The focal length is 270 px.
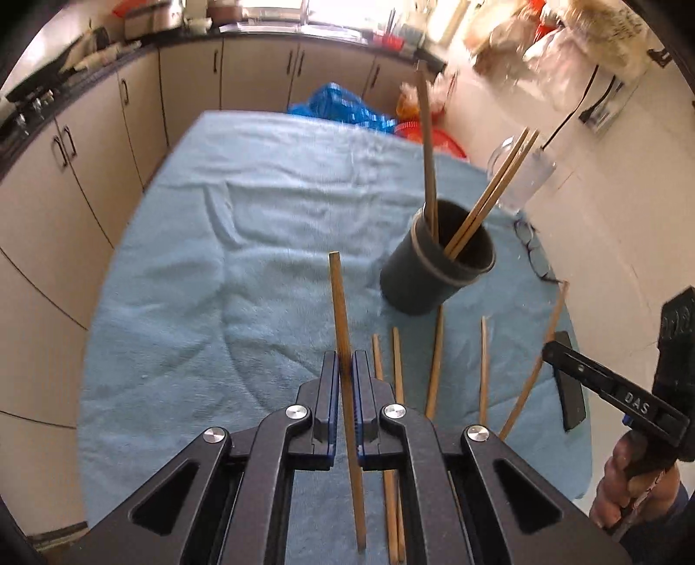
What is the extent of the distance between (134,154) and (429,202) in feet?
4.475

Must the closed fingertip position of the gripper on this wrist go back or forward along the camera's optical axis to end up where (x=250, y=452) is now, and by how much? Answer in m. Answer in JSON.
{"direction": "back", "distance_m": 0.071}

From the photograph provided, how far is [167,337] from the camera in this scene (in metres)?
0.196

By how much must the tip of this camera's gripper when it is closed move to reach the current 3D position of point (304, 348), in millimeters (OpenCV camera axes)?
(-36, 17, 99)

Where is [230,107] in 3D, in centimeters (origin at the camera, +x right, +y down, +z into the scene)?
(-60.0, -94.8, 105.2)

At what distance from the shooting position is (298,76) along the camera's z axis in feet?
3.157

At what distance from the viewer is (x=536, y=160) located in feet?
1.171

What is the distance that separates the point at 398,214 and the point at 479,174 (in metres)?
0.317

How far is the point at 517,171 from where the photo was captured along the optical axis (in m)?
0.399

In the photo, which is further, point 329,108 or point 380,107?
point 380,107

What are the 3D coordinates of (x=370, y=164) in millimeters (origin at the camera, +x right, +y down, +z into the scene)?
(40, -202, 395)

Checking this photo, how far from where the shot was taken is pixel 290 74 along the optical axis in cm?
95.1

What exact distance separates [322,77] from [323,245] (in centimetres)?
119.7

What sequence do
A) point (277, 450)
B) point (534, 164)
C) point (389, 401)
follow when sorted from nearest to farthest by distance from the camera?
1. point (277, 450)
2. point (389, 401)
3. point (534, 164)

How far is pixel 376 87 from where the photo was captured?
1045 mm

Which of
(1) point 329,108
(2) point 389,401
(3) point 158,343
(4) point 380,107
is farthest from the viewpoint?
(4) point 380,107

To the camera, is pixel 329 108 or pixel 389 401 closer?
pixel 389 401

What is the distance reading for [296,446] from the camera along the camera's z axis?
6.7 centimetres

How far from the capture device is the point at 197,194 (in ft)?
0.910

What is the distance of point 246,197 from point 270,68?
1139 mm

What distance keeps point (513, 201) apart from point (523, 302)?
9.28 inches

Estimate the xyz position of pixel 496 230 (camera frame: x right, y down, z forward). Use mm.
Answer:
(267, -106, 411)

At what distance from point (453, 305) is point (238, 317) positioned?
0.237 metres

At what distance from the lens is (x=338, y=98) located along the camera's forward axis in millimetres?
682

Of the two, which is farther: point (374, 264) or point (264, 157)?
point (264, 157)

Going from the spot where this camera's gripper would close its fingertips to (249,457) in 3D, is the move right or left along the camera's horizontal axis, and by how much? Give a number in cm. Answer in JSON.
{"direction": "left", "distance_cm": 2.5}

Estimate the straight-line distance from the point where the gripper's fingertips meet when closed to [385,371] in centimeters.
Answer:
12.3
